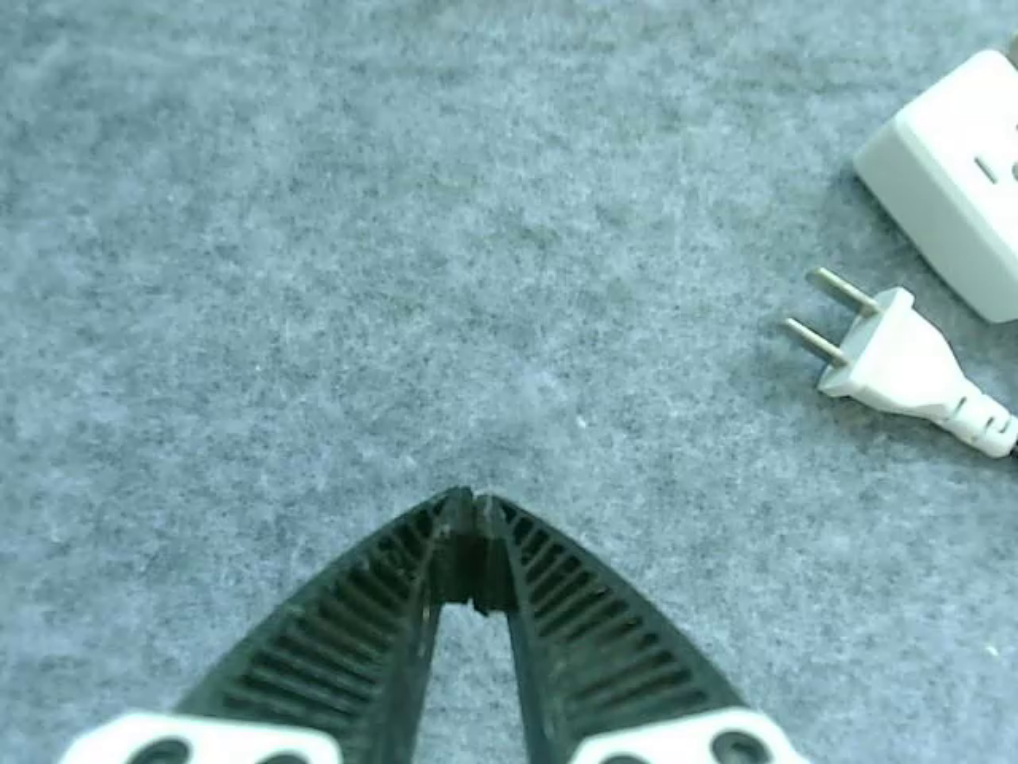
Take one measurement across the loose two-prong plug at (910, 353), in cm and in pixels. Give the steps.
Real span ≈ 2.0 cm
Edge pixels: (888, 413), (924, 318)
Apparent span = √((924 − 888)² + (413 − 318)²) = 102 px
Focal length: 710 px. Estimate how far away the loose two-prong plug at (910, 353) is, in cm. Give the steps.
Distance = focal length × real span ÷ apparent span = 710 × 2.0 ÷ 102 = 13.9 cm
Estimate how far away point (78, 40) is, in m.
0.160
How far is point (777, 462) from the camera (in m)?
0.148
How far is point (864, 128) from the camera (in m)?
0.163
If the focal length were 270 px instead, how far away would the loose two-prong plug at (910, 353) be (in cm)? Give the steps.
Distance = focal length × real span ÷ apparent span = 270 × 2.0 ÷ 102 = 5.3 cm
